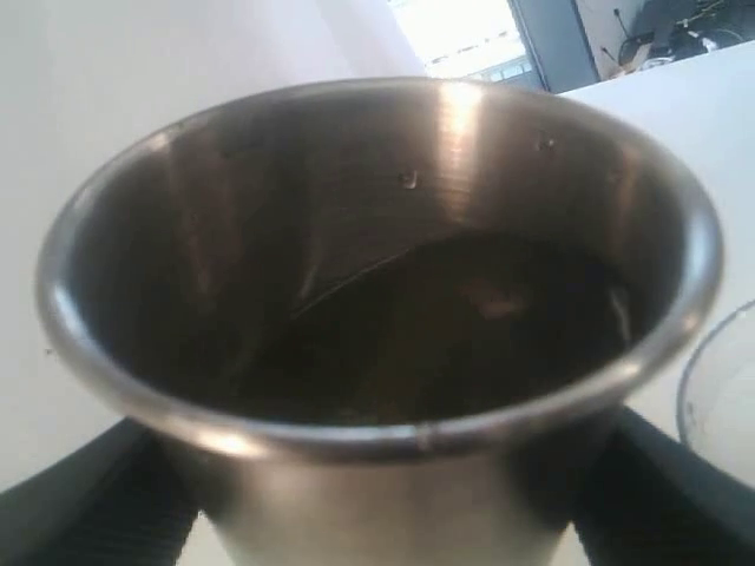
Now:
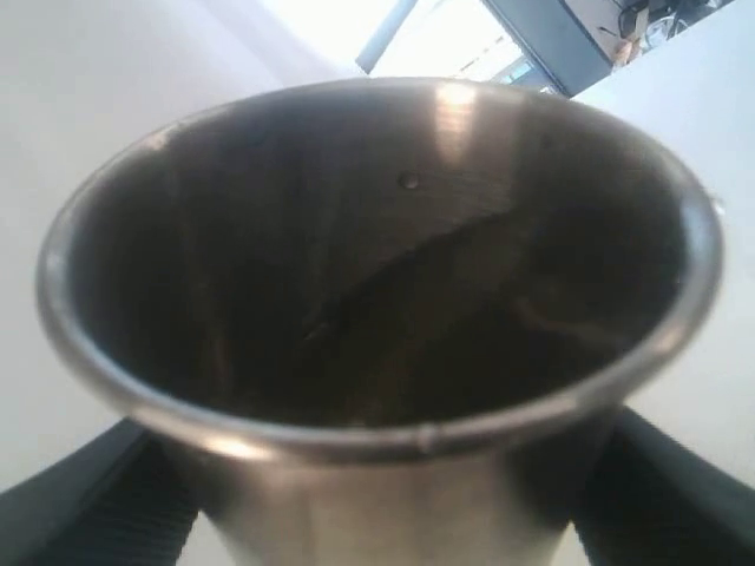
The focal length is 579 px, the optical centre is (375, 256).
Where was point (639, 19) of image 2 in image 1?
[640, 51]
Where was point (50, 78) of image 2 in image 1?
out of view
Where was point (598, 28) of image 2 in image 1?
[600, 48]
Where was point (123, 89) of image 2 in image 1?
out of view
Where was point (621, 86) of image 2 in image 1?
[614, 92]
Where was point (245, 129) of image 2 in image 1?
moved
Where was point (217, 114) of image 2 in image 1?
moved
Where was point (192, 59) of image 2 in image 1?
out of view
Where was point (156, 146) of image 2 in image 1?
moved
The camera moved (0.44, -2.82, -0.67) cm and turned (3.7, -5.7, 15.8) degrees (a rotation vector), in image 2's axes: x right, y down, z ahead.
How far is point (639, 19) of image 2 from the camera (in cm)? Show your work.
Match in image 1: (640, 51)
Lens distortion: small
Without the rotation = (640, 51) rotated by (-3.7, 5.7, -15.8) degrees = (641, 10)
Shift in y = 10 - 19 = -9 px, too small to triangulate
Depth by eye ~ 220.9 cm
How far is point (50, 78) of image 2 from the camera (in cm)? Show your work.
Match in image 1: out of view, so can't triangulate
Depth by eye ~ 46.4 cm
